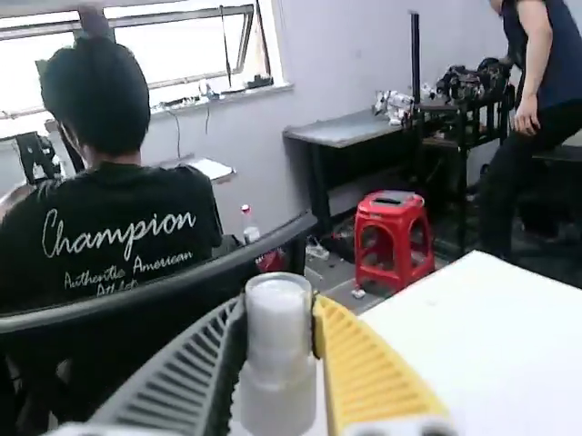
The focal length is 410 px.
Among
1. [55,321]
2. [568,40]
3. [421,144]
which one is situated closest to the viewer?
[55,321]

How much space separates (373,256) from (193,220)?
52.78 inches

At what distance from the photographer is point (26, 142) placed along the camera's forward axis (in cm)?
116.7

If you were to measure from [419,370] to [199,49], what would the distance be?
2.148 m

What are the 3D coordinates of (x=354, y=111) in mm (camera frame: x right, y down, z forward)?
(392, -672, 2577)

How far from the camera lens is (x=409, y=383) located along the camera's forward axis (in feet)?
0.285

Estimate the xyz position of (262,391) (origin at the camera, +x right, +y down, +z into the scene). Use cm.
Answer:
(-0.9, 5.4, 12.8)

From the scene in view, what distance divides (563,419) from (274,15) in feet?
7.243

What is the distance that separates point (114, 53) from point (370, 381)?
87.8 cm

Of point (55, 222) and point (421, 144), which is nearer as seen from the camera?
point (55, 222)

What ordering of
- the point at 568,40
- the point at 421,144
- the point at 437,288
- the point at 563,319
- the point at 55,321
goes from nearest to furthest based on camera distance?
the point at 55,321
the point at 563,319
the point at 437,288
the point at 568,40
the point at 421,144

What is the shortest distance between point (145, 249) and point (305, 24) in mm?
1878

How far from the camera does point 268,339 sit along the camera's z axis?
0.402 ft

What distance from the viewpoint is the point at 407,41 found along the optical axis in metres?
2.633

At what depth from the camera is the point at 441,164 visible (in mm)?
2457

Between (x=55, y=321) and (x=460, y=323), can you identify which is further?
(x=460, y=323)

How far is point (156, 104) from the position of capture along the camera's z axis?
209.5 cm

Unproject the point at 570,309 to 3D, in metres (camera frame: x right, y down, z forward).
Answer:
(0.430, 0.140, 0.633)

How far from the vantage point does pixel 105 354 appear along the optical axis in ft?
2.127

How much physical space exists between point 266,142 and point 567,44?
1438 mm

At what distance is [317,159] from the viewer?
2264mm

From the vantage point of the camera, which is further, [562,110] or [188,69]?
[188,69]

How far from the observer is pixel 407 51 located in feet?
8.703
